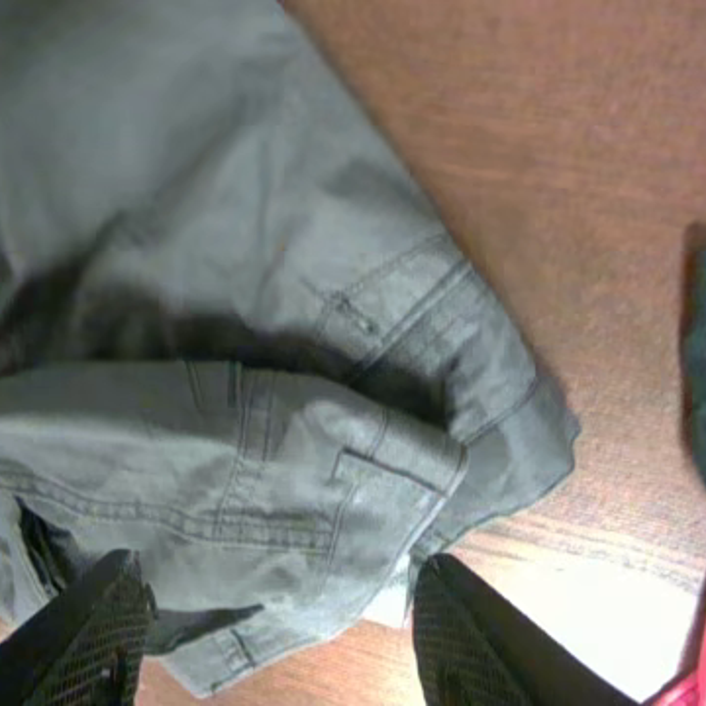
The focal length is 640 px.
**If the end effector wanted to touch the grey fabric shirt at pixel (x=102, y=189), how should it shift along each of its own axes? Reply in plain English.**
Along the gripper's own axes, the grey fabric shirt is offset from the fingertips by 89 millimeters to the left, 13 millimeters up and 247 millimeters forward.

